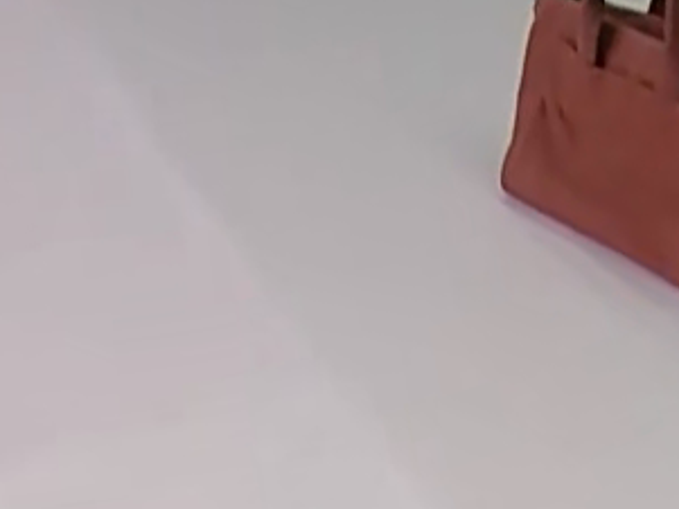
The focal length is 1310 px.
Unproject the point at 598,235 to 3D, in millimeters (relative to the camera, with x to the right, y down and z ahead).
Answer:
(218, -16, 1087)

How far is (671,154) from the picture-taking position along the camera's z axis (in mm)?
997

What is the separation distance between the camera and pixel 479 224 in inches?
45.59

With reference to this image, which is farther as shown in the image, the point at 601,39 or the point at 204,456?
the point at 204,456

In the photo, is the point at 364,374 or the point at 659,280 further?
the point at 364,374

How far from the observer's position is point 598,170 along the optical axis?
106.7 centimetres

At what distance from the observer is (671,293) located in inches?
40.58

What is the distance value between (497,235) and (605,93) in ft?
0.621

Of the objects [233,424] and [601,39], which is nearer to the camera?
[601,39]

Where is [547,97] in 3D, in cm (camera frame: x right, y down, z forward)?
(17.4, -13.2, 108.8)

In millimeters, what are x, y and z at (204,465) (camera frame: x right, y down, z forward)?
(-118, 185, 1164)

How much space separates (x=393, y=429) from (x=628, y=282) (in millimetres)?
296

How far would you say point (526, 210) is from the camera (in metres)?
1.136

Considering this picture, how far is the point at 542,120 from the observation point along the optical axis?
1095 millimetres

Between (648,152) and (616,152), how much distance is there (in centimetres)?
3.5

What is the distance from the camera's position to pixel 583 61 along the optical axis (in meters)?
1.047

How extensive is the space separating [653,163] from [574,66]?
10.5cm

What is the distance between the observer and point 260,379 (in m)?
1.137

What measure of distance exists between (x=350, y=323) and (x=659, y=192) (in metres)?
0.304

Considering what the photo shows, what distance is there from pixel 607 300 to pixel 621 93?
16.7cm

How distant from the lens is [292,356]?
117.2 cm
